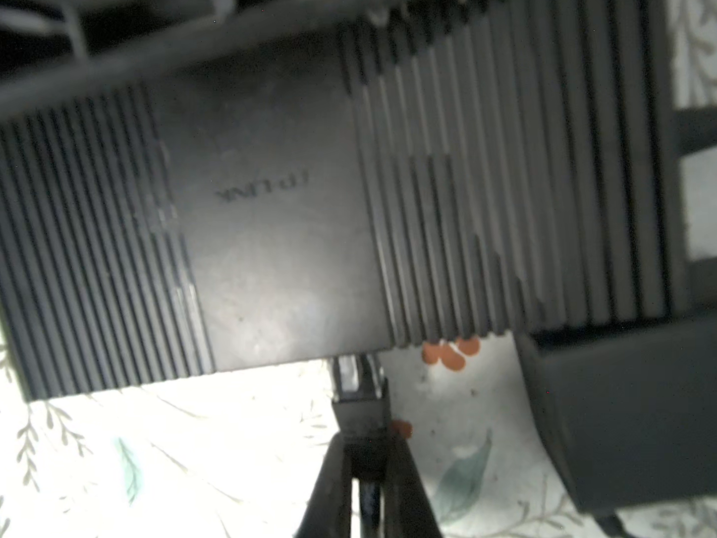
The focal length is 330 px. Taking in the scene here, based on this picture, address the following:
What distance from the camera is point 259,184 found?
6.2 centimetres

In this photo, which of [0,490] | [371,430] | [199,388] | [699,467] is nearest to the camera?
[699,467]

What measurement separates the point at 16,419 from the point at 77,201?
103mm

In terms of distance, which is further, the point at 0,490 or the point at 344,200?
the point at 0,490

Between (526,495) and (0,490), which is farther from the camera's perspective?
(0,490)

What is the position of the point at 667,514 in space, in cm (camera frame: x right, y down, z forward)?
(8.1, 6.0, 8.6)

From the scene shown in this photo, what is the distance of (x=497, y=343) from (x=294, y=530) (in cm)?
8.5

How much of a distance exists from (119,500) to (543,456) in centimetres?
13.8

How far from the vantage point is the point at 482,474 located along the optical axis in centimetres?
9.4

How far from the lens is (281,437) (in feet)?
0.340

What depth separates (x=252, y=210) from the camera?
63mm

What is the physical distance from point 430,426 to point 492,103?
0.078 metres

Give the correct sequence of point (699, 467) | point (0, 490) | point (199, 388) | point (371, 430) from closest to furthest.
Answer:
point (699, 467) → point (371, 430) → point (199, 388) → point (0, 490)

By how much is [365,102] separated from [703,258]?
8.5cm

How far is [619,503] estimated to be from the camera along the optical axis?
6.3 cm

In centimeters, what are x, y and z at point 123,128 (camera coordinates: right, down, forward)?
(-4.5, -2.5, 6.5)

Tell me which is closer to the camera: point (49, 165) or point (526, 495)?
point (49, 165)

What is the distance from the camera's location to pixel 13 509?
0.427 ft

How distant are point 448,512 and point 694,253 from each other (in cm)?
9.0

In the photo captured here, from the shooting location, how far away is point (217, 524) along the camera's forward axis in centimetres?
11.4

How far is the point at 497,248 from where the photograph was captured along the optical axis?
0.187 feet

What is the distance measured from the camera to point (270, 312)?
0.214 feet

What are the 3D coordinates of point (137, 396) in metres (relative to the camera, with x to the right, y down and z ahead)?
(-0.071, 0.038, 0.111)
